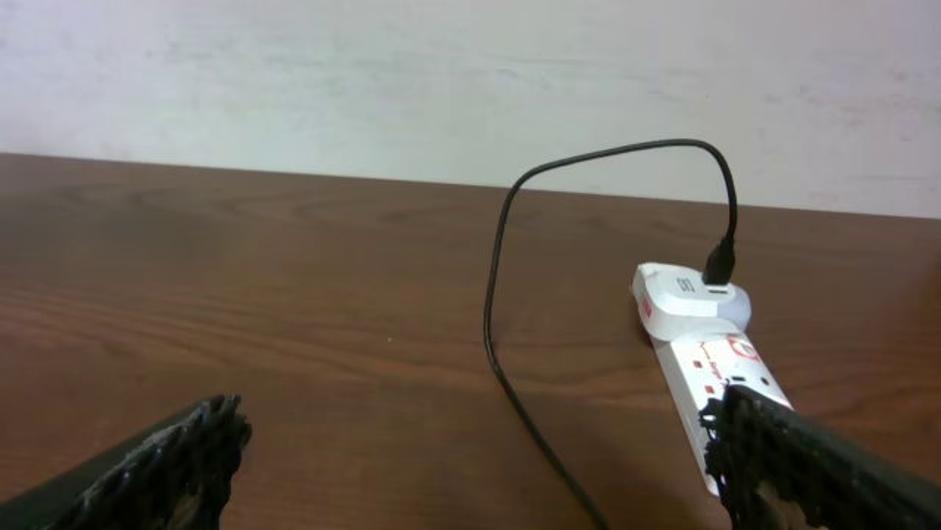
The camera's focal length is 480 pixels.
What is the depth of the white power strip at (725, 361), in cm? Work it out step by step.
Actual span ≈ 6.3 cm
Opposite edges: (668, 383), (757, 349)
Span in pixels = √((757 - 668)² + (383 - 349)²) = 95 px
Depth = focal length × actual span / span in pixels = 480 × 6.3 / 95 = 31.8 cm
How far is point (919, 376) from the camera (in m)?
0.339
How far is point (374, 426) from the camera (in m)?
0.291
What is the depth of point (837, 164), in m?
0.572
